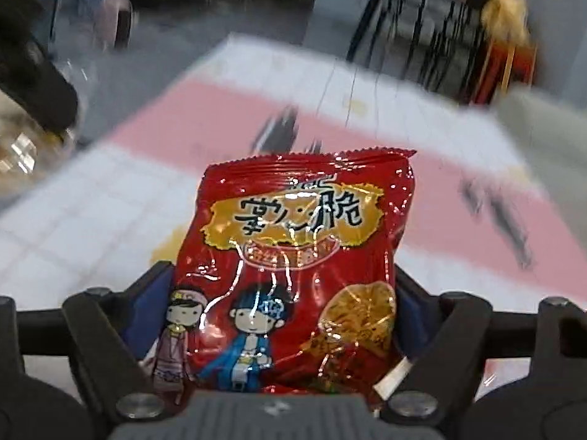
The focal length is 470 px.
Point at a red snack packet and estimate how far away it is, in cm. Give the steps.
Location: (290, 242)
Edge pixels: (178, 259), (394, 276)
Span in the image = √((394 - 178)² + (276 - 259)²) = 217 px
True span ≈ 5.6 cm
Depth = focal length × true span / span in the image = 470 × 5.6 / 217 = 12.1 cm
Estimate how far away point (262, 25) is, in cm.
351.3
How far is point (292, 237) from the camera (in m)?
0.117
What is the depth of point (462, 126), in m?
0.694
